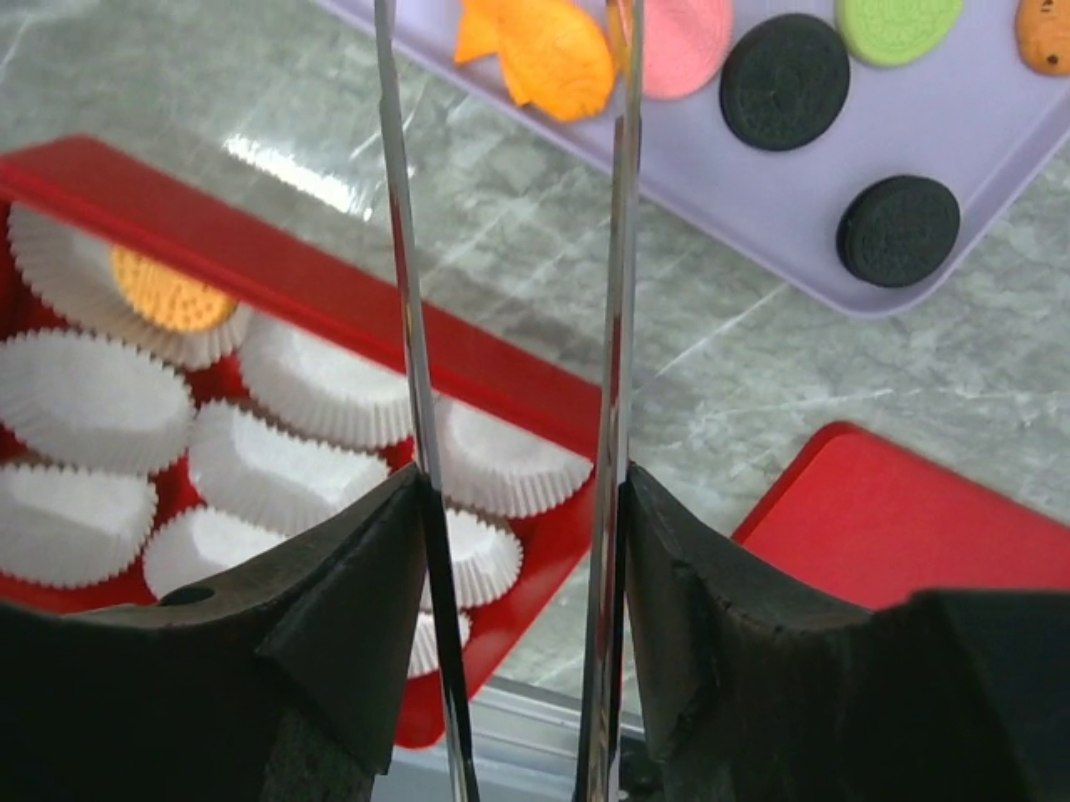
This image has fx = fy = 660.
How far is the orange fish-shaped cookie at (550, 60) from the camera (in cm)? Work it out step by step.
Actual size ≈ 5.4 cm
Edge pixels: (455, 60), (612, 60)
Size in pixels = 612 − 455 = 157 px
Distance from the camera = focal length × actual size ÷ size in pixels = 660 × 5.4 ÷ 157 = 22.7 cm
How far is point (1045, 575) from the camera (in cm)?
39.4
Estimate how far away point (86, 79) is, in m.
0.23
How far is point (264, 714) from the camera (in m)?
0.06
